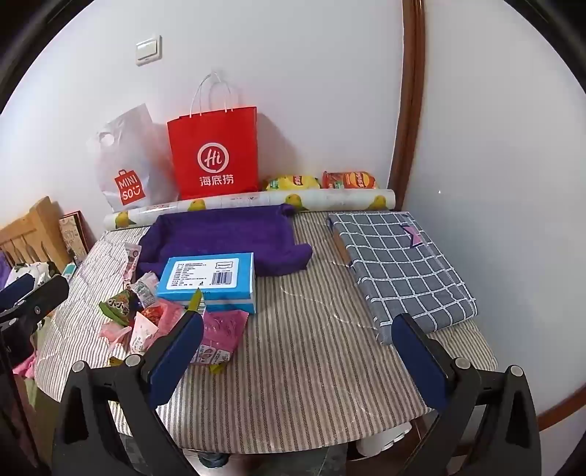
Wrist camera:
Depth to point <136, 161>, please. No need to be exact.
About 45 centimeters from the camera.

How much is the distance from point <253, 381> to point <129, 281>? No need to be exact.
My estimate is 29 centimeters.

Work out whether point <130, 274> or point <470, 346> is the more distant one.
Farther: point <130, 274>

